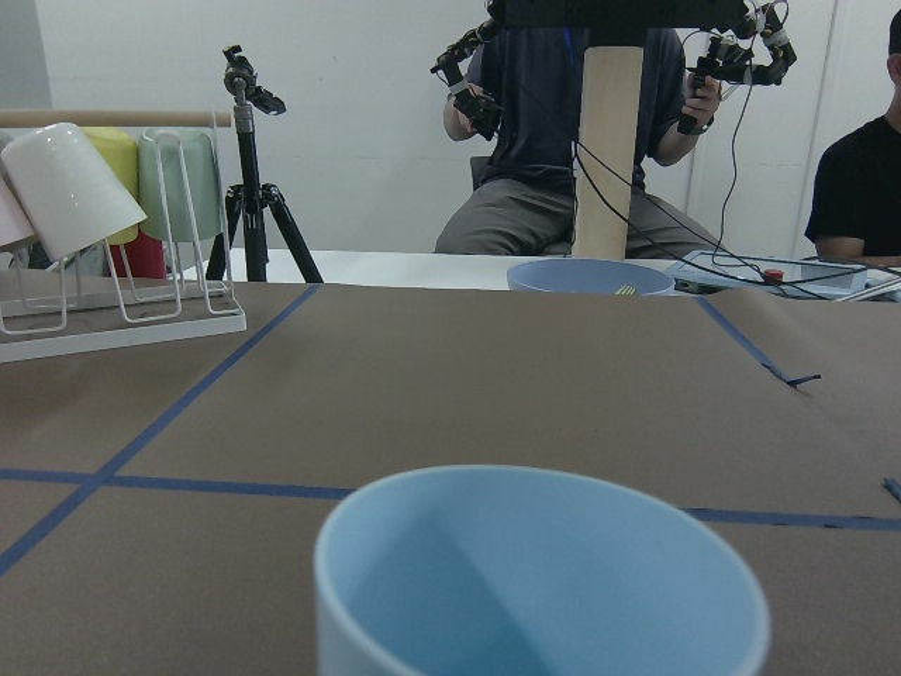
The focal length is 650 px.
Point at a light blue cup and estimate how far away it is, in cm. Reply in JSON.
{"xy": [465, 569], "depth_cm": 17.4}
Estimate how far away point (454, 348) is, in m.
0.519
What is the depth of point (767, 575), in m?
0.269
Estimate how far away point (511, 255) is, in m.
1.450
